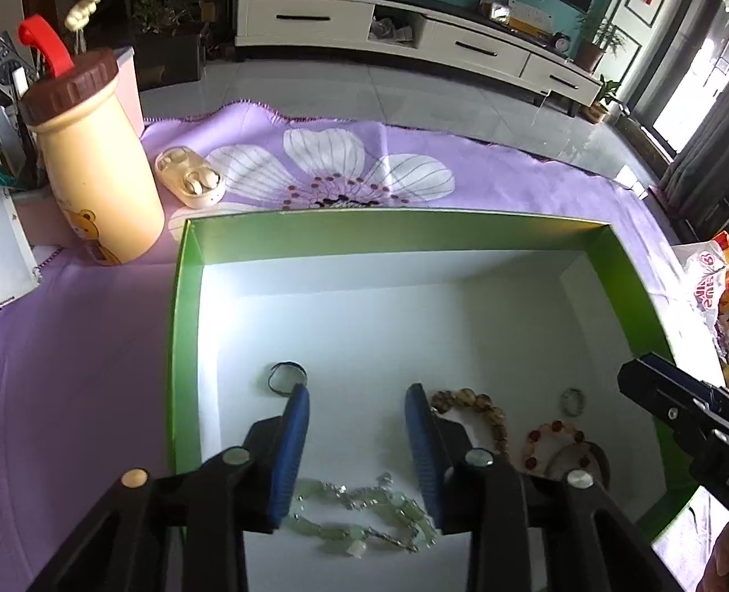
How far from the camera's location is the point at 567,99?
1.642 meters

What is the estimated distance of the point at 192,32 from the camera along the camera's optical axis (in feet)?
3.259

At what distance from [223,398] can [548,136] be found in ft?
6.112

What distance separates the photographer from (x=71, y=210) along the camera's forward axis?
0.147m

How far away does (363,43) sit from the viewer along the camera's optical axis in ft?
4.189

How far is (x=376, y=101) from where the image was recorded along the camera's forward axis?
122.9 centimetres

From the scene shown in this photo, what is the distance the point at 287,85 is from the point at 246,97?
7.41 inches

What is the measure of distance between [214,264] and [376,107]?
1276 mm

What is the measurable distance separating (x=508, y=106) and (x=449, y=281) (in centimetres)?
177.3

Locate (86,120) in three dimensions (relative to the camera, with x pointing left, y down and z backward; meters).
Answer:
(0.142, -0.092, -0.116)

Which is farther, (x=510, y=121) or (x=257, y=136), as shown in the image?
(x=510, y=121)

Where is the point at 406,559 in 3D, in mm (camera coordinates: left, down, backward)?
(-23, 137, -139)

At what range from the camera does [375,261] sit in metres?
0.193

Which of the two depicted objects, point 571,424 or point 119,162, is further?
point 571,424

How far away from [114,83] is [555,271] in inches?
13.00

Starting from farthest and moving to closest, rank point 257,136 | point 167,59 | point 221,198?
1. point 167,59
2. point 257,136
3. point 221,198

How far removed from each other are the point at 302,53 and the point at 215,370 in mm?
1667

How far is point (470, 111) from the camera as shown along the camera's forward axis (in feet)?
4.458

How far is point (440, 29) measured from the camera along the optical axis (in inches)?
48.14

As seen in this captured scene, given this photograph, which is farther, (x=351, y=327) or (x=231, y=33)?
(x=231, y=33)

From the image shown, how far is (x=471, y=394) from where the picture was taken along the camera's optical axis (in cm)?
18.9

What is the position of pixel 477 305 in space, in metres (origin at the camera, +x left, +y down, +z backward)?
(-0.078, 0.006, -0.229)

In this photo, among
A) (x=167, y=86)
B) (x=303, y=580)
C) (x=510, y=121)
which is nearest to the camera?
(x=303, y=580)
